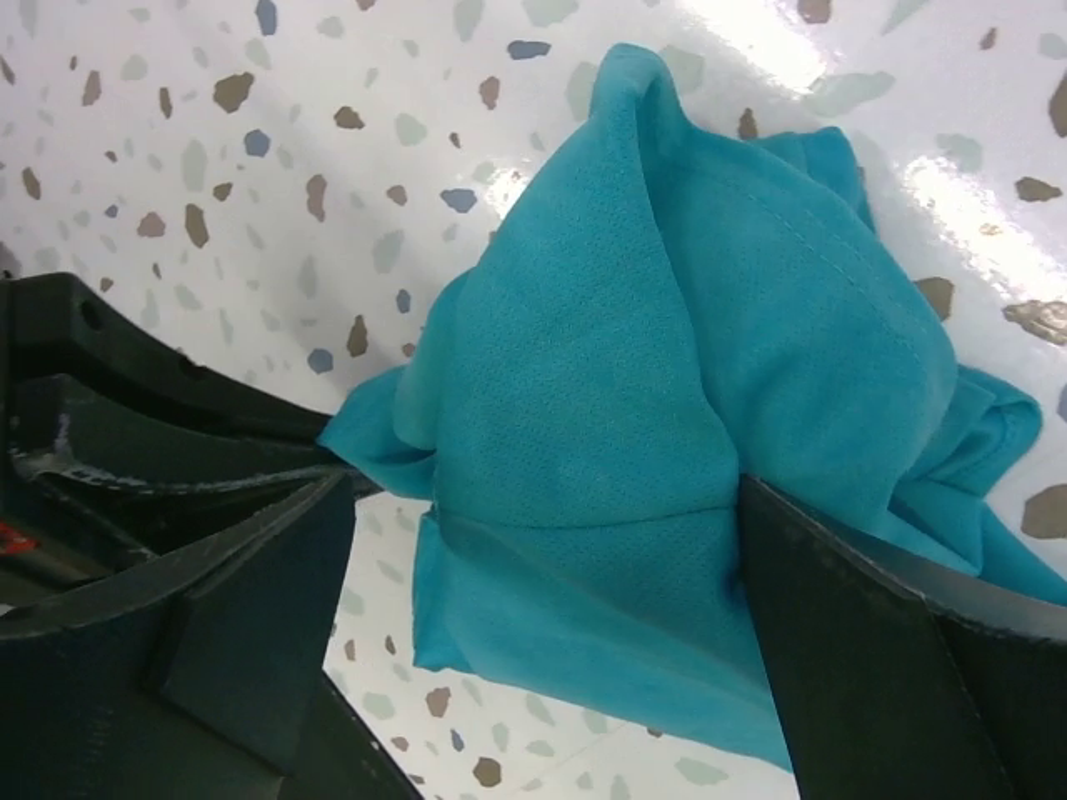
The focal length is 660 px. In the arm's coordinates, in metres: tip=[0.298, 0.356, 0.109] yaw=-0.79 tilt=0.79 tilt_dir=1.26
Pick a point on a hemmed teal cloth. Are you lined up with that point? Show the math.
Hemmed teal cloth: pixel (687, 315)
Where the gripper would land, going straight down: (540, 489)
Error right in the image ≈ 0.032 m
Error up in the image ≈ 0.040 m
Image right, in the arm's axes = (cos(yaw), sin(yaw)) = (cos(-0.79), sin(-0.79)) = (0.704, -0.710)
Image up, in the arm's axes = (-sin(yaw), cos(yaw)) = (0.710, 0.704)
Move = error right × image right + error up × image up = 0.032 × (0.704, -0.710) + 0.040 × (0.710, 0.704) = (0.051, 0.005) m
New position = tip + move = (0.298, 0.356) + (0.051, 0.005) = (0.349, 0.361) m
Length of the move = √(0.051² + 0.005²) = 0.051 m
Lined up (within 0.02 m)? 0.051 ≥ 0.02, so no
